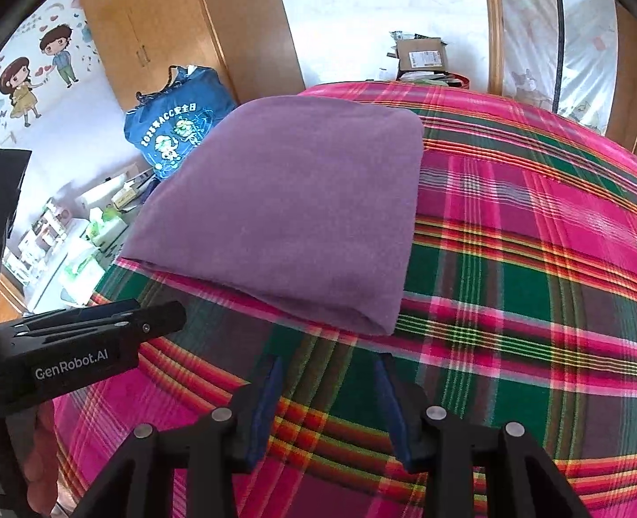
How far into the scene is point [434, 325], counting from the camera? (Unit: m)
0.146 m
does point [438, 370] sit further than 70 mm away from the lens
yes
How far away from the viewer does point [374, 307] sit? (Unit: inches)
5.7 in
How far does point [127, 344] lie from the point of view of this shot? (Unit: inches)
4.6 in
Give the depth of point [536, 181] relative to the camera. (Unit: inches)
8.3 in
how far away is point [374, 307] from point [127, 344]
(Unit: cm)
14.0 cm
